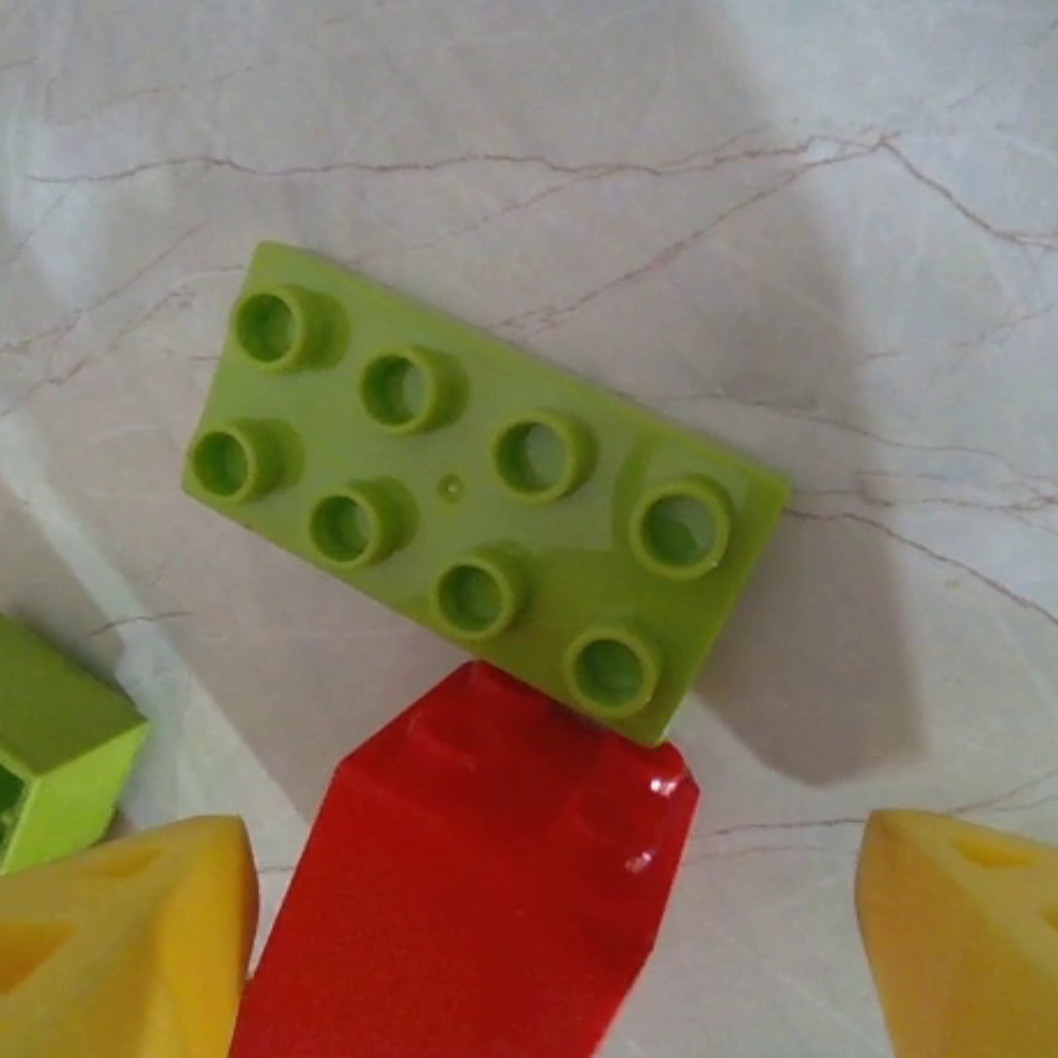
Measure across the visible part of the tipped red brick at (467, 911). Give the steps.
Actual size ~ 3.2 cm
Edge pixels: (309, 847), (634, 979)
Size in the image = sqrt((634 - 309)**2 + (979 - 847)**2) = 351 px
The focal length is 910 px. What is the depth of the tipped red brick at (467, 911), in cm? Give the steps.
Distance from the camera = focal length * actual size / size in the image = 910 * 3.2 / 351 = 8.3 cm
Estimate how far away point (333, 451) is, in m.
0.098
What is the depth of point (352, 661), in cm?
11.5
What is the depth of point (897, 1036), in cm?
8.6
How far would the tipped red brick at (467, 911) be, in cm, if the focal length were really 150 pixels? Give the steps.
Distance from the camera = focal length * actual size / size in the image = 150 * 3.2 / 351 = 1.4 cm
